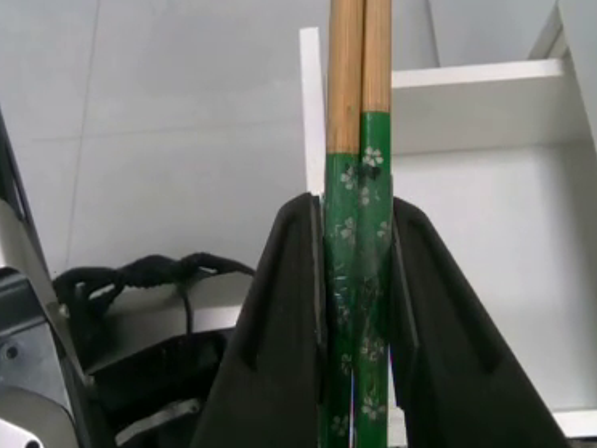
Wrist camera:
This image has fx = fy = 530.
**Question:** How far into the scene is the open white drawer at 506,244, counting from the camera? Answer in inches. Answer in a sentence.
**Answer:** Measured from the camera, the open white drawer at 506,244 is 22.1 in away.

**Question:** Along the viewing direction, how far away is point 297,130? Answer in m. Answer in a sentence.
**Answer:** Point 297,130 lies at roughly 1.036 m from the camera.

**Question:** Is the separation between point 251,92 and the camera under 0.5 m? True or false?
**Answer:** false

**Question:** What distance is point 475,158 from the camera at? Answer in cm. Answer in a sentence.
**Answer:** The depth of point 475,158 is 60.2 cm.

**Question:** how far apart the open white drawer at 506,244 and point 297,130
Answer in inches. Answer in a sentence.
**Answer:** Taking depth into account, the open white drawer at 506,244 and point 297,130 are 22.3 in apart.

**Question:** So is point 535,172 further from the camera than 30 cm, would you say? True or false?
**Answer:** true

